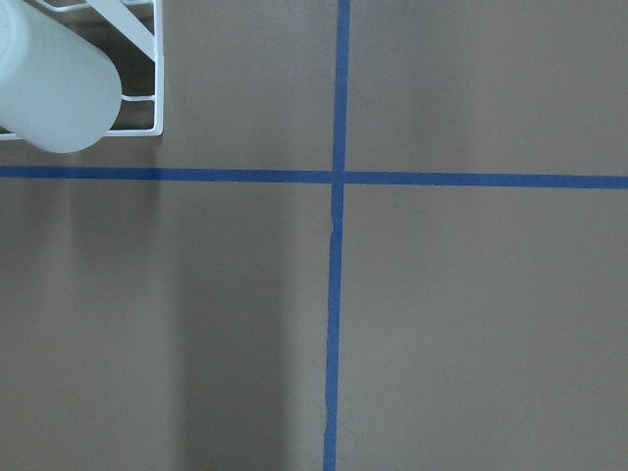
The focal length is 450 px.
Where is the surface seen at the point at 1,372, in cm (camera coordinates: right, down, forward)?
(-26.3, 11.6, 37.9)

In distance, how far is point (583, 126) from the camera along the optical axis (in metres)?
0.35

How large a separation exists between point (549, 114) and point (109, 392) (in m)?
0.42

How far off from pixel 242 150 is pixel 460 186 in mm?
176

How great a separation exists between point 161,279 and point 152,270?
0.01m

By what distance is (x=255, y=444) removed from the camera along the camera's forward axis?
0.37 meters

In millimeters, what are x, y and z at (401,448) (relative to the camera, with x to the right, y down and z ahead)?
(69, 170, 359)

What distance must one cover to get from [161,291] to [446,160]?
0.25 m

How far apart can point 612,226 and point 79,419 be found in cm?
45.4

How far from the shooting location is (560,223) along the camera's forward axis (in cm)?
35.2

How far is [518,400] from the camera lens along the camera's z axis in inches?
13.93

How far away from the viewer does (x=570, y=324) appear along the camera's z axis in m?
0.35

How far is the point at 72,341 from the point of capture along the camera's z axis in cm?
37.5

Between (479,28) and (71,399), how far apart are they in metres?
0.45

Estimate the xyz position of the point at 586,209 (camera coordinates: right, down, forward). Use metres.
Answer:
(0.210, -0.019, 0.351)

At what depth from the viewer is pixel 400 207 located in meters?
0.36

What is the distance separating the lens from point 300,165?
1.197ft

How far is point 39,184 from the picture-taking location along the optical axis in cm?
37.7
